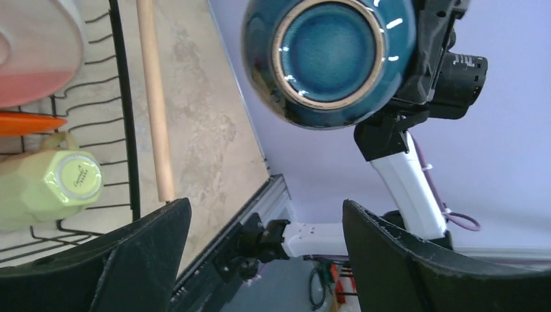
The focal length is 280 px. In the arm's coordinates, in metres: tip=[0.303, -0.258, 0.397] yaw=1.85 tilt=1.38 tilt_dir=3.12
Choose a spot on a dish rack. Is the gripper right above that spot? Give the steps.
Dish rack: pixel (29, 244)
Going straight down, the gripper lands at: (10, 237)
Error right in the image: about 0.019 m
Error up in the image: about -0.006 m
Image right, in the arm's axes = (cos(yaw), sin(yaw)) = (cos(1.85), sin(1.85)) = (-0.276, 0.961)
Image up, in the arm's axes = (-sin(yaw), cos(yaw)) = (-0.961, -0.276)
Move = error right * image right + error up * image up = 0.019 * (-0.276, 0.961) + (-0.006) * (-0.961, -0.276) = (0.001, 0.020) m
Goal = tip + move = (0.303, -0.258) + (0.001, 0.020) = (0.304, -0.238) m
Length of the move = sqrt(0.001^2 + 0.020^2) = 0.02002 m
Lined up (within 0.02 m)? 0.02002 >= 0.02, so no
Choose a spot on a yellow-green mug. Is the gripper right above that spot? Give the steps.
Yellow-green mug: pixel (51, 177)
Going straight down, the gripper lands at: (10, 237)
Error right in the image: about -0.024 m, ignoring height (the point only appears right of the landing spot because of the viewpoint)
Error up in the image: about 0.047 m
Image right, in the arm's axes = (cos(yaw), sin(yaw)) = (cos(1.85), sin(1.85)) = (-0.276, 0.961)
Image up, in the arm's axes = (-sin(yaw), cos(yaw)) = (-0.961, -0.276)
Move = error right * image right + error up * image up = -0.024 * (-0.276, 0.961) + 0.047 * (-0.961, -0.276) = (-0.039, -0.036) m
Goal = tip + move = (0.303, -0.258) + (-0.039, -0.036) = (0.264, -0.294) m
Length of the move = sqrt((-0.039)^2 + (-0.036)^2) = 0.053 m
Lined up (within 0.02 m)? 0.053 >= 0.02, so no
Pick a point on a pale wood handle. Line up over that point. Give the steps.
Pale wood handle: pixel (155, 82)
Going straight down, the gripper lands at: (10, 237)
Error right in the image: about 0.027 m
Error up in the image: about 0.165 m
Image right, in the arm's axes = (cos(yaw), sin(yaw)) = (cos(1.85), sin(1.85)) = (-0.276, 0.961)
Image up, in the arm's axes = (-sin(yaw), cos(yaw)) = (-0.961, -0.276)
Move = error right * image right + error up * image up = 0.027 * (-0.276, 0.961) + 0.165 * (-0.961, -0.276) = (-0.166, -0.020) m
Goal = tip + move = (0.303, -0.258) + (-0.166, -0.020) = (0.137, -0.278) m
Length of the move = sqrt((-0.166)^2 + (-0.020)^2) = 0.167 m
Lined up before moving (within 0.02 m)? 0.167 >= 0.02, so no
